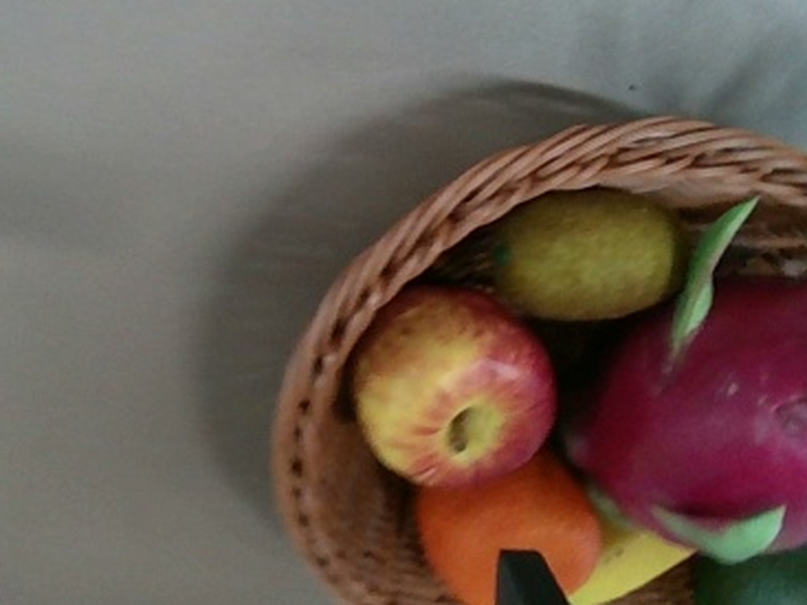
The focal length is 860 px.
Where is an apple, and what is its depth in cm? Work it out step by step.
Position in the image: (451, 375)
Edges: (352, 386), (555, 386)
Size in the image = 555 - 352 = 203 px
Real size ≈ 6.8 cm
Distance = focal length × real size / size in the image = 860 × 6.8 / 203 = 28.8 cm
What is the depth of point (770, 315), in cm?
27.6
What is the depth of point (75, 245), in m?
0.32
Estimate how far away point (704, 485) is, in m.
0.28
